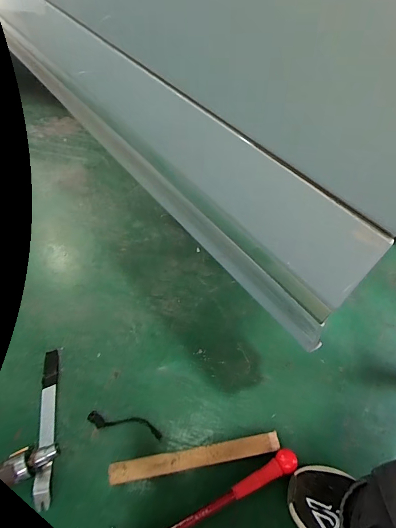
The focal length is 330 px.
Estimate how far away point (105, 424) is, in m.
0.56
